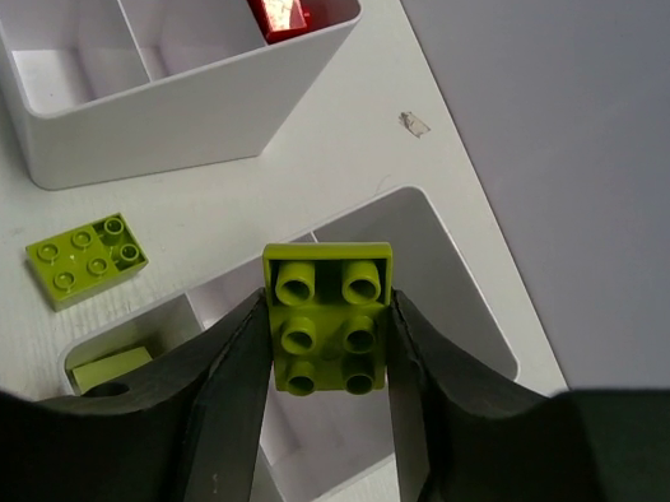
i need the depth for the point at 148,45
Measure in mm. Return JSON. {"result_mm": 328}
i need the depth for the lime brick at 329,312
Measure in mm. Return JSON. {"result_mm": 134}
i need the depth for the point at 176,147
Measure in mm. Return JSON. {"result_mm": 283}
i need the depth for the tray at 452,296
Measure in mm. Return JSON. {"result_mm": 218}
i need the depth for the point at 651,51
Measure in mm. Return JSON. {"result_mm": 318}
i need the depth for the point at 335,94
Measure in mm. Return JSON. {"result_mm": 402}
